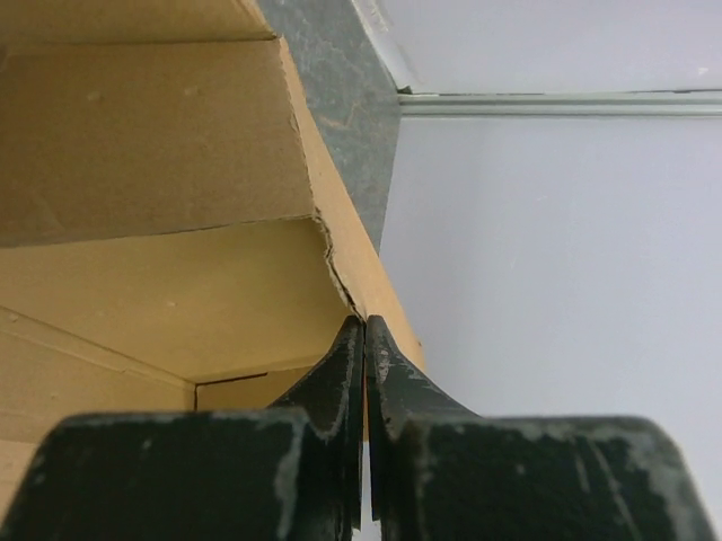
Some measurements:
Measured from the camera, the closer of point x=407, y=95 and point x=130, y=352 is point x=130, y=352.
Of point x=366, y=198 and point x=133, y=511, the camera is closer to point x=133, y=511.
Point x=149, y=420 is at a depth of 3.5 cm.
From the look of it, point x=500, y=390 is 69.7 cm from the camera.
Straight-line distance, point x=407, y=95 to point x=130, y=352: 68.6 cm.
From where the picture was taken, point x=341, y=58 is about 53.0 cm away.
Going straight from point x=500, y=390 to point x=133, y=511 covers 72.5 cm.
